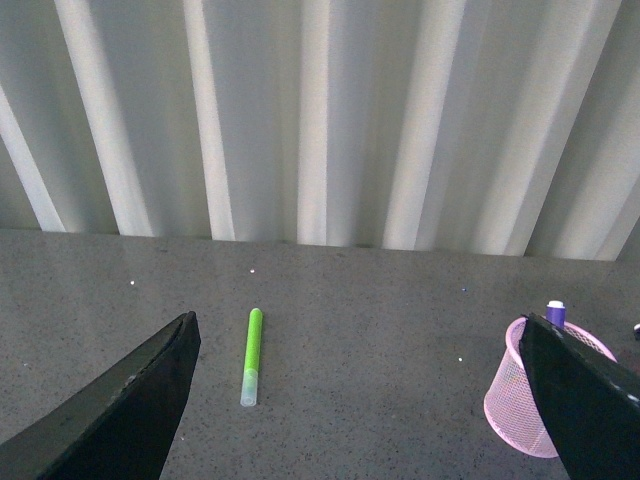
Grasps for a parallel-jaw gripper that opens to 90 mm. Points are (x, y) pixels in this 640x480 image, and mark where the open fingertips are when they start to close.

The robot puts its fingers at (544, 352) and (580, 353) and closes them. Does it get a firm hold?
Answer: No

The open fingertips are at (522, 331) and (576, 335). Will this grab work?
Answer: Yes

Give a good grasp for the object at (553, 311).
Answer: [[529, 328], [563, 330]]

